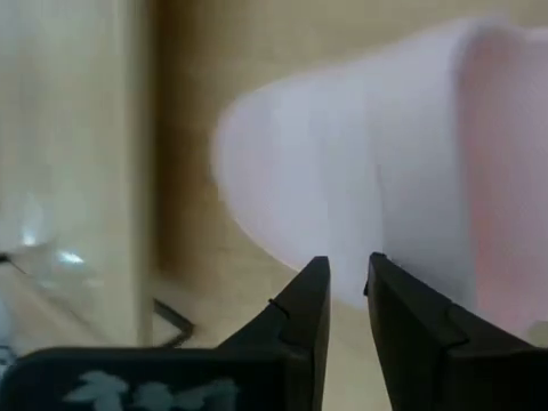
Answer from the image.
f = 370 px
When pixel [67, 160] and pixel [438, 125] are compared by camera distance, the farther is pixel [67, 160].
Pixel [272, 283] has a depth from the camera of 9.2 in.
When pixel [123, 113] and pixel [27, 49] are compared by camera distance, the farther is pixel [27, 49].
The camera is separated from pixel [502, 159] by 4.8 in.
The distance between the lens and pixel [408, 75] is 4.3 in.
